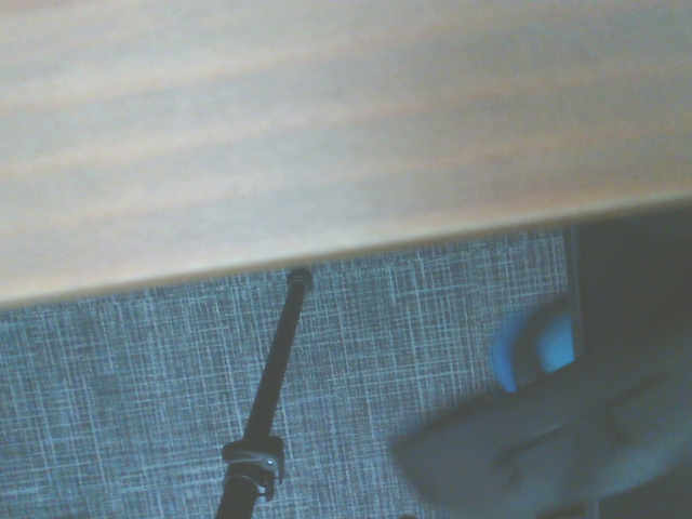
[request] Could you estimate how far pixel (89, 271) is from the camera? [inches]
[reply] It's roughly 2.4 in from the lens.
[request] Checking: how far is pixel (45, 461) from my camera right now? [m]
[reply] About 0.855 m.
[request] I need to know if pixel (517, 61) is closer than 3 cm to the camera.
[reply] no
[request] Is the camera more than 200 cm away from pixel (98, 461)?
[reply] no
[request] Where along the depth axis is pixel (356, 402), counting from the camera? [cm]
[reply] Around 83.6 cm.
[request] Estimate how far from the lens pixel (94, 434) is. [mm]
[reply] Somewhere near 845 mm.
